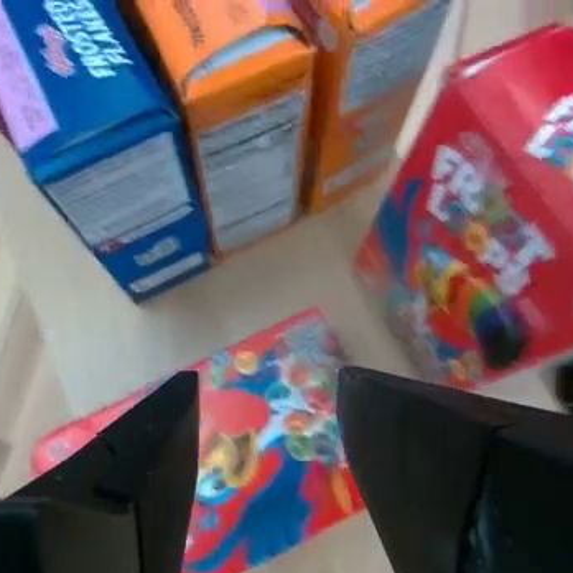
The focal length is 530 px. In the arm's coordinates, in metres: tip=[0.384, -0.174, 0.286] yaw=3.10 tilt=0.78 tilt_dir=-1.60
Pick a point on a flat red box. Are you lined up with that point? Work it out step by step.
Flat red box: at (237, 437)
Where the gripper would land if lowered straight down: (247, 465)
Gap right in the picture ≈ -0.003 m
Gap up in the picture ≈ 0.010 m
Picture right, in the arm's axes = (cos(yaw), sin(yaw)) = (cos(3.10), sin(3.10)) = (-0.999, 0.042)
Picture up, in the arm's axes = (-sin(yaw), cos(yaw)) = (-0.042, -0.999)
Move = gap right × picture right + gap up × picture up = -0.003 × (-0.999, 0.042) + 0.010 × (-0.042, -0.999) = (0.003, -0.010) m
Target = tip + move = (0.384, -0.174) + (0.003, -0.010) = (0.387, -0.184) m
Distance to move = √(0.003² + (-0.010)²) = 0.010 m
Lined up (within 0.02 m)? 0.010 < 0.02, so yes
